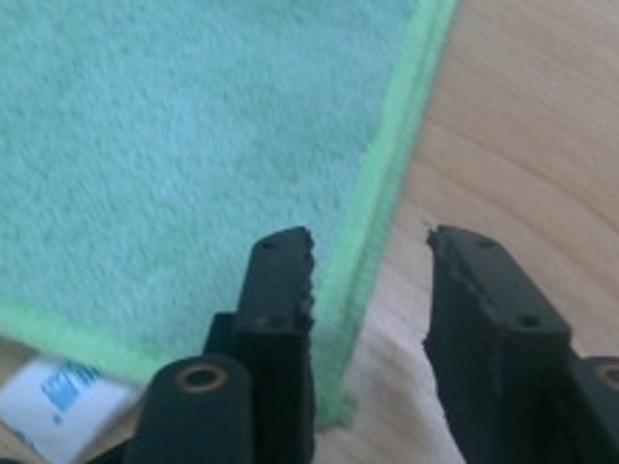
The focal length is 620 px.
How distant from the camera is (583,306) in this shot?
5.37 inches

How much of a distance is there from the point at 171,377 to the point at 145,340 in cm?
4.8

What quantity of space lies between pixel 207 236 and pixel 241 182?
16 millimetres

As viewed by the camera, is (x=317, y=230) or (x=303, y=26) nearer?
(x=317, y=230)

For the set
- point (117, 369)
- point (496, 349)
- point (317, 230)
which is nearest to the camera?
point (496, 349)

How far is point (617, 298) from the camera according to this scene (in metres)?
0.137

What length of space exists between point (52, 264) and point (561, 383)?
0.348 ft

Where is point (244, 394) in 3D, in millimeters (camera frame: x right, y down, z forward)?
(-7, 18, 66)

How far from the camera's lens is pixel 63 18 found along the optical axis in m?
0.166

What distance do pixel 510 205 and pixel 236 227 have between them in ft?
0.218

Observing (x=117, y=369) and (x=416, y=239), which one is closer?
(x=117, y=369)

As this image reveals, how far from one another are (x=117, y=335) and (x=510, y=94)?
0.375 feet

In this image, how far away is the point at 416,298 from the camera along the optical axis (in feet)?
0.450

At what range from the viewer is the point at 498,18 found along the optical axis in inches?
6.82

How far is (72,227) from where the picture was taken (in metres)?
0.131

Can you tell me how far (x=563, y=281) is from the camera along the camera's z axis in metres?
0.139

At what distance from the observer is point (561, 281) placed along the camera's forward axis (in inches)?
5.47

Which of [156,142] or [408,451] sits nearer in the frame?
[408,451]

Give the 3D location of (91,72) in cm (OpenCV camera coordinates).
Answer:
(-5.6, -4.1, 15.8)

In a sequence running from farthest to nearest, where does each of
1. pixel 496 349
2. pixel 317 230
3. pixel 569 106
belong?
pixel 569 106
pixel 317 230
pixel 496 349

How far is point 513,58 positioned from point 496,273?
0.103 m

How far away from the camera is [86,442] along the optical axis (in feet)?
0.338

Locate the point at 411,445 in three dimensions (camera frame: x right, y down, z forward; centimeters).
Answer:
(2.1, 4.3, 12.4)
